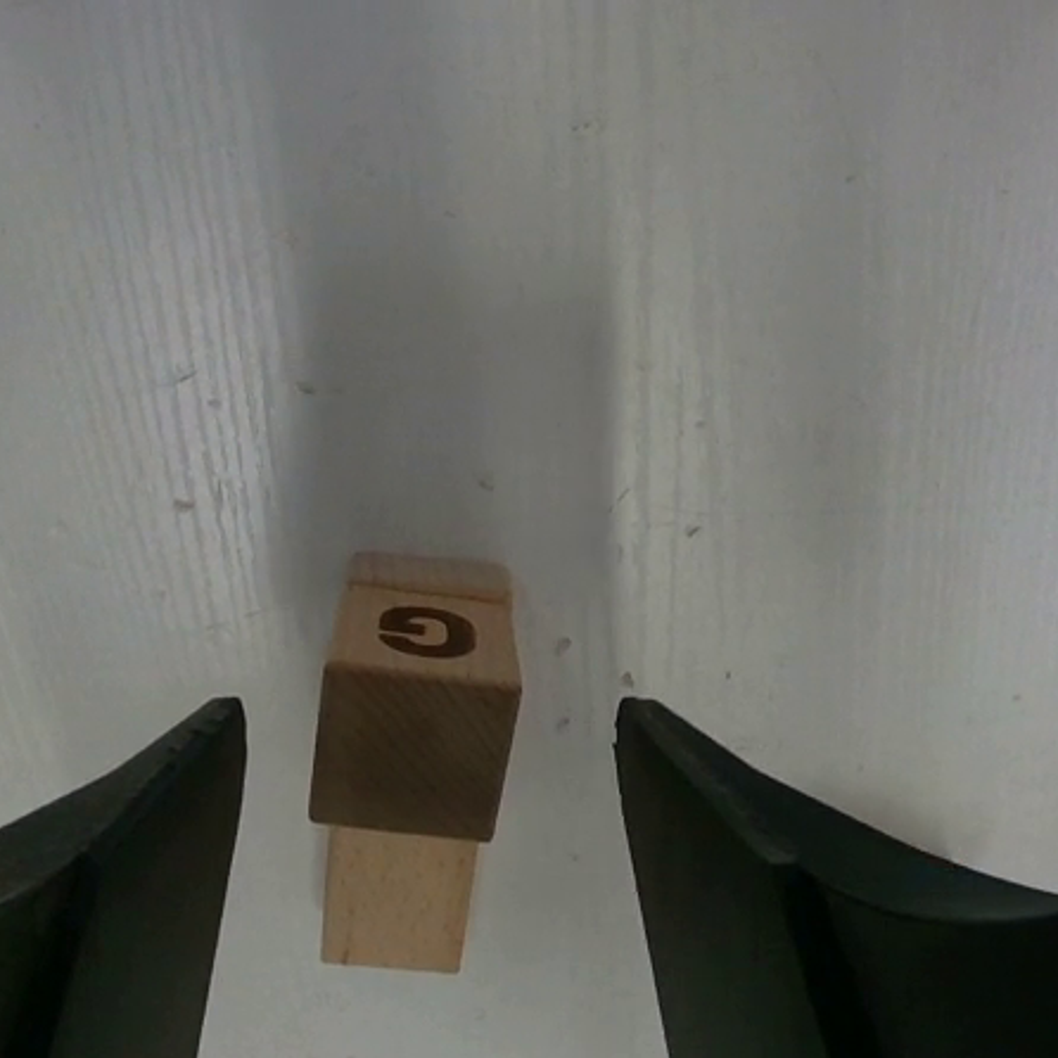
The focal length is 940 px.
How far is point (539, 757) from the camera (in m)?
0.193
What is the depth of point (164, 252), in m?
0.155
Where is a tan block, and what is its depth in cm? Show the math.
Location: (397, 888)
Opposite edges: (326, 894), (468, 908)
Apparent size = sqrt((468 - 326)^2 + (908 - 894)^2) = 143 px
True size ≈ 2.6 cm
Depth = focal length * true size / apparent size = 940 * 2.6 / 143 = 17.1 cm
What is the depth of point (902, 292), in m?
0.159
